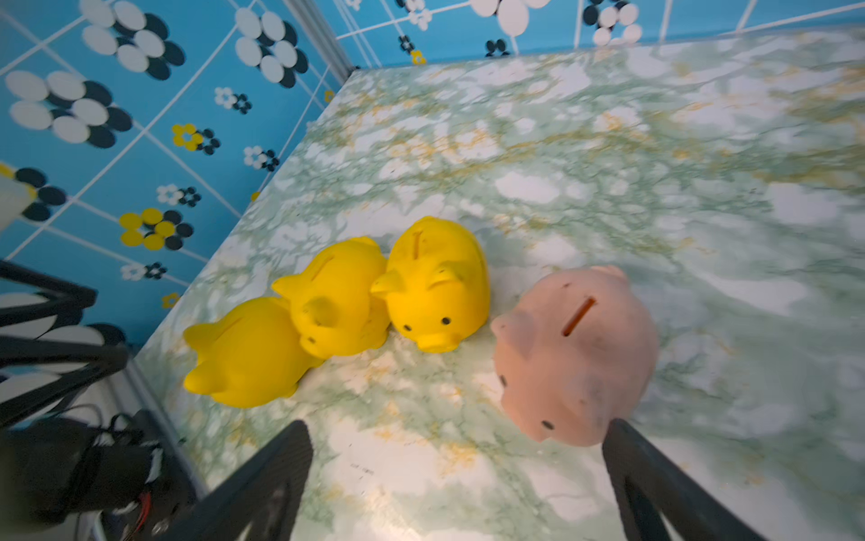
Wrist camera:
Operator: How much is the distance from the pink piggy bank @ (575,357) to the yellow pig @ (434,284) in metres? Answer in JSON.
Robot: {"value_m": 0.113}
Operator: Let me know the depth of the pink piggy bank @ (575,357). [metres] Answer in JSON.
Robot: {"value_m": 0.176}
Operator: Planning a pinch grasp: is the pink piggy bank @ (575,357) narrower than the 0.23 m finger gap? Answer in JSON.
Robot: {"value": true}
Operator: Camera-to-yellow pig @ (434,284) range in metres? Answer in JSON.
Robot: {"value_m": 0.241}
